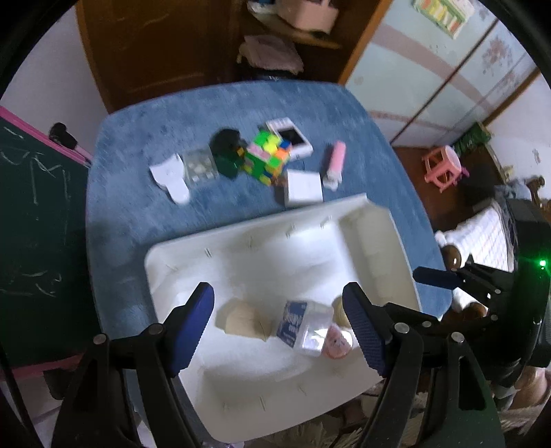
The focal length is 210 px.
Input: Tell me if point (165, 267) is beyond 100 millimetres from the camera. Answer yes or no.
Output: yes
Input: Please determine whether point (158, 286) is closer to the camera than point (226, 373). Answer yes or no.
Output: yes
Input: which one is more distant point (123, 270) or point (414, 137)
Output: point (414, 137)
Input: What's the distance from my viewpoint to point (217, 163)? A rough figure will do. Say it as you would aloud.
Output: three hundred seven millimetres
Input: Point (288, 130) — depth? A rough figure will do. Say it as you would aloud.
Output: three hundred fifty-six millimetres
